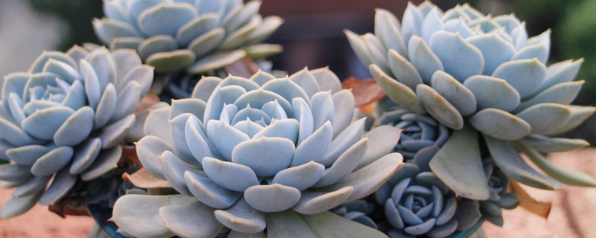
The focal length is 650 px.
longest extent of the echeveria rosette at pixel (414, 131):
4 cm
the curled dead leaf at pixel (144, 179) to the small rosette offset at pixel (497, 195) straight line:
19 cm
